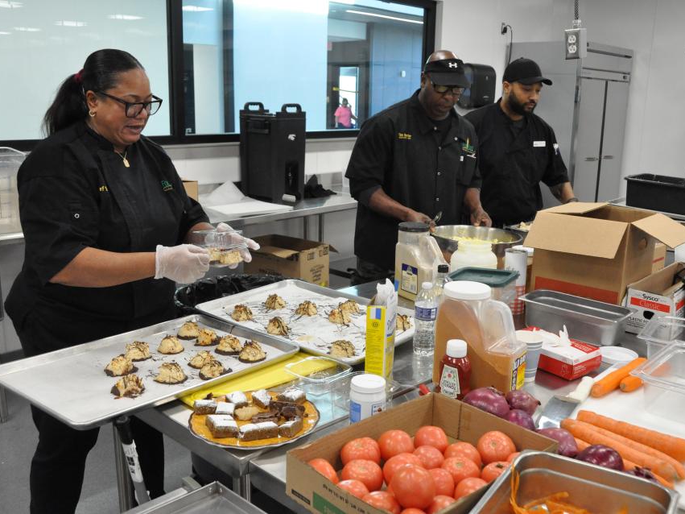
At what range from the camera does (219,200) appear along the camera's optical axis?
4530 mm

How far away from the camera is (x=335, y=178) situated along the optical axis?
5690 mm

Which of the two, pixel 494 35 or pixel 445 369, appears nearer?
pixel 445 369

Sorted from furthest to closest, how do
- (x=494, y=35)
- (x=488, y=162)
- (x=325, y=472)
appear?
(x=494, y=35) → (x=488, y=162) → (x=325, y=472)

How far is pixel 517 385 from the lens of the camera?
1.56 metres

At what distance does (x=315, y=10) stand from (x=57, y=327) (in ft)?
14.2

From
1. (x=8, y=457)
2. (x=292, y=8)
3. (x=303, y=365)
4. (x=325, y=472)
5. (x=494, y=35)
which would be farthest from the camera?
(x=494, y=35)

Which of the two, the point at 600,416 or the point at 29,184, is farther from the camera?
the point at 29,184

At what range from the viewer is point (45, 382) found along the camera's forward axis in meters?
1.66

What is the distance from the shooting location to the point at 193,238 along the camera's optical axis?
92.3 inches

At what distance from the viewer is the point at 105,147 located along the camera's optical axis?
2047 millimetres

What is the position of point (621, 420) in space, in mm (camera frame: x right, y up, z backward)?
(646, -380, -1445)

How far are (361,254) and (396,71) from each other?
3498 millimetres

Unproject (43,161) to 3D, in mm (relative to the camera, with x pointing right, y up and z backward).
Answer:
(-901, 288, -1917)

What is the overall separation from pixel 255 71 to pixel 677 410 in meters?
4.51

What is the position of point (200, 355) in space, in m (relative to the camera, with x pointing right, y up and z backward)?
(-0.41, -0.28, -1.82)

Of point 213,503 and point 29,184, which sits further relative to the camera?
point 29,184

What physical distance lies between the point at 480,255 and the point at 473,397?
2.64 ft

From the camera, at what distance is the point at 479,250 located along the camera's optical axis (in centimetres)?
209

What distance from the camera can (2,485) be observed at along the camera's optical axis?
281 centimetres

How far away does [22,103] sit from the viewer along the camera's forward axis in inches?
160

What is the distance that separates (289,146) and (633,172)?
4.77 metres

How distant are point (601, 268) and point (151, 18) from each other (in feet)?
12.3
